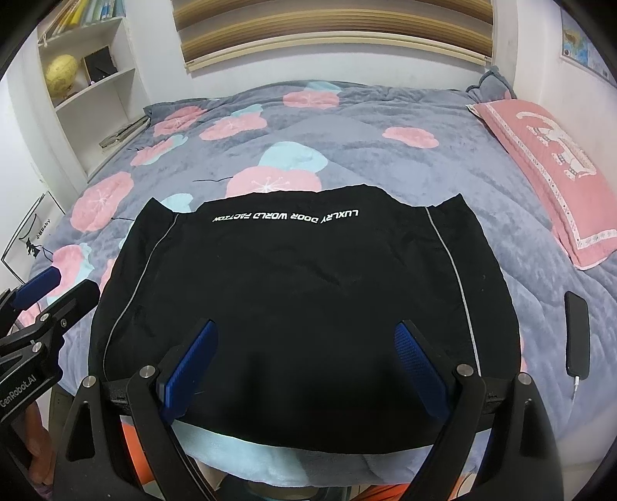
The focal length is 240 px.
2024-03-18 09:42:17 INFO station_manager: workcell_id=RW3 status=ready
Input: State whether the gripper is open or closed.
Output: The gripper is open.
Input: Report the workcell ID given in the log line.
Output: The workcell ID is RW3.
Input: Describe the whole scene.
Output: A black garment with pale piping and white lettering lies spread out on a bed with a grey-blue floral cover. A pink pillow and a black phone-like device with a white cable are on the right side of the bed. Shelves stand at the upper left, and a striped blind covers the window at the back.
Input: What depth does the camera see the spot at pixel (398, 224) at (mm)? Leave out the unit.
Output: 252
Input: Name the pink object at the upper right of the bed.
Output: It is a pink pillow with a white decorative trim.
